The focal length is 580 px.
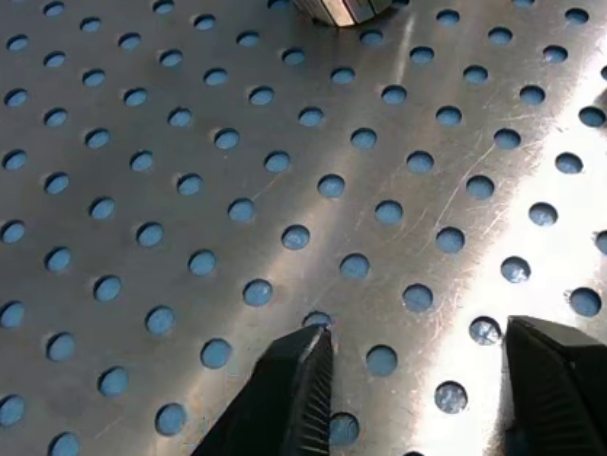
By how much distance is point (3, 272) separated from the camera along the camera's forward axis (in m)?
0.15

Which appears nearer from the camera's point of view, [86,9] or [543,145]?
[543,145]

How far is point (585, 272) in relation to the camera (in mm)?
113

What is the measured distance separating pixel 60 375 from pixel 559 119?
5.06 inches

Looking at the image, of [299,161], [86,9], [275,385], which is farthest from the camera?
[86,9]

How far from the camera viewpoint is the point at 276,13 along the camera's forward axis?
0.17 meters

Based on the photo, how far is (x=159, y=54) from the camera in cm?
17.6

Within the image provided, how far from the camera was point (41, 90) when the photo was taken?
179 mm

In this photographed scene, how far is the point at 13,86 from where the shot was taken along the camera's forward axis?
0.601 feet

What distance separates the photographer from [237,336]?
125 mm

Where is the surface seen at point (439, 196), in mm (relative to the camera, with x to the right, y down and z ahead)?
(31, -7, 130)

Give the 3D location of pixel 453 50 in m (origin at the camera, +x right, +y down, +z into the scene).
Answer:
(0.040, -0.047, 0.150)

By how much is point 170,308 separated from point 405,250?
5.4cm

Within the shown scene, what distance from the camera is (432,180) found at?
0.13m

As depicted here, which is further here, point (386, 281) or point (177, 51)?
point (177, 51)

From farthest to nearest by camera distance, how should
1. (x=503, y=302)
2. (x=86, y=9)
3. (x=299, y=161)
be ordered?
(x=86, y=9) > (x=299, y=161) > (x=503, y=302)

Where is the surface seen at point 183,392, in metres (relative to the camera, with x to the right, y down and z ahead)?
(-0.025, 0.035, 0.121)

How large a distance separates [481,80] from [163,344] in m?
0.10

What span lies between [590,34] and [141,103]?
122mm

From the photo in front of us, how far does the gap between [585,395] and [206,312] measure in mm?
82

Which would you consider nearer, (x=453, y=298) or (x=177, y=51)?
(x=453, y=298)

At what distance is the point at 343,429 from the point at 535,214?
6.3cm

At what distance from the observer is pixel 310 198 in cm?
13.8
